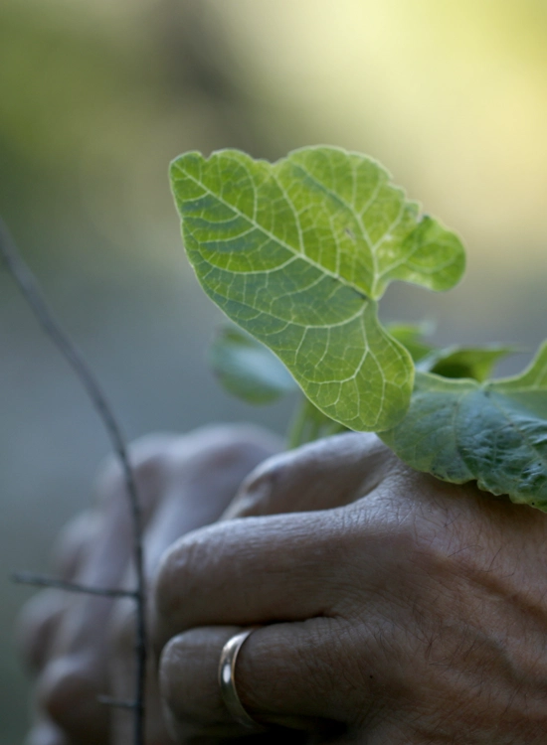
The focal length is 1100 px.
(1) Judging from the image, how far is the thin dark twig near (69, 585) from the large green leaf near (314, 266)? Roughly is fine.
Solution: 0.11 m.
(2) What is the real-world size of the leaf midrib near (278, 239) at its longest? Roughly is fine.
Solution: 0.05 m.
